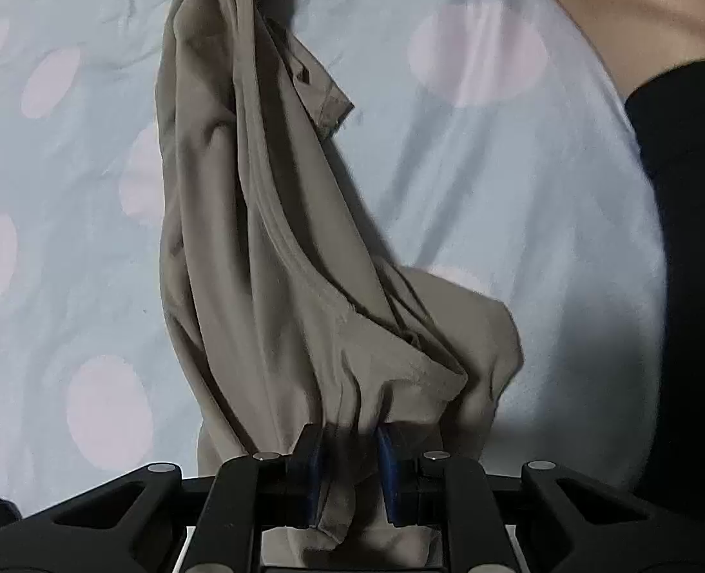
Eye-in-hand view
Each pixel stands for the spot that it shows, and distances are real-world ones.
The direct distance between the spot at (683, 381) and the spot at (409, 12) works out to 22.6 cm.
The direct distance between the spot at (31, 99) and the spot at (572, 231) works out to 35.0 cm.
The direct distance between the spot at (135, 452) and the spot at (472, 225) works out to 19.6 cm.
